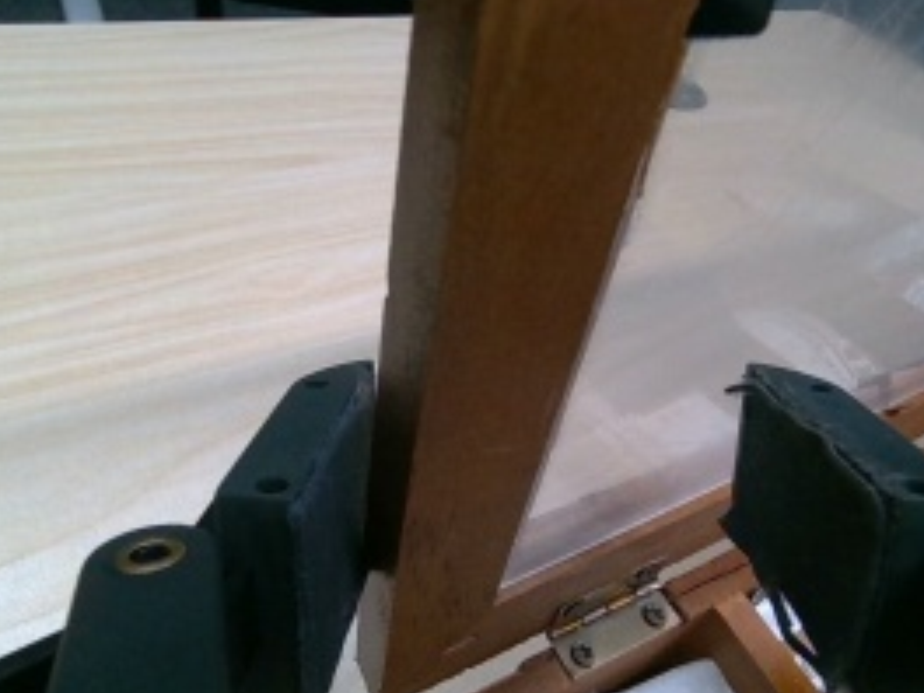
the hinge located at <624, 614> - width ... 1 centimetre
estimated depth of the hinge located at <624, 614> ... 13 centimetres
